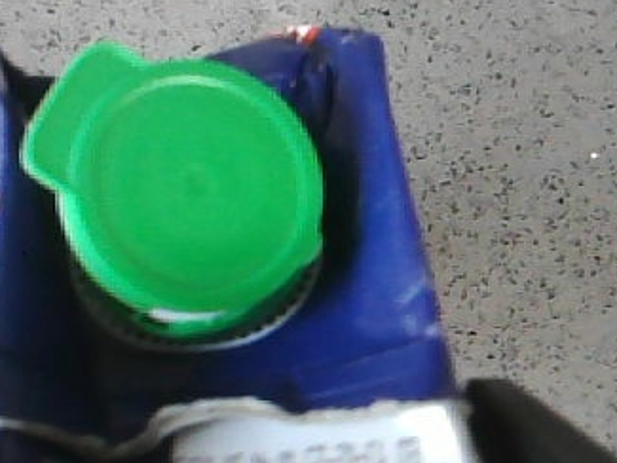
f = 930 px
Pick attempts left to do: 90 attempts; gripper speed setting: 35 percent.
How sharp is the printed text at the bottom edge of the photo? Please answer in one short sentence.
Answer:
The printed text is blurred and cannot be read clearly.
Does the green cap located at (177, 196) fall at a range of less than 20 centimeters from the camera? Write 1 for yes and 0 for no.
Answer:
1
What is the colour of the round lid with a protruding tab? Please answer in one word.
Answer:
Green
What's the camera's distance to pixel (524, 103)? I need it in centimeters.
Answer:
The camera sees pixel (524, 103) at a depth of 34.2 centimeters.
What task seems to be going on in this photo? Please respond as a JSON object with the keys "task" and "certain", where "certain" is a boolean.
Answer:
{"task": "approaching or viewing a lidded item from above, possibly to handle it", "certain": false}
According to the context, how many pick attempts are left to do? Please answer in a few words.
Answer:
90 attempts
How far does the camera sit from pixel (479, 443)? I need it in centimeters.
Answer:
From the lens, pixel (479, 443) is about 10.7 centimeters away.
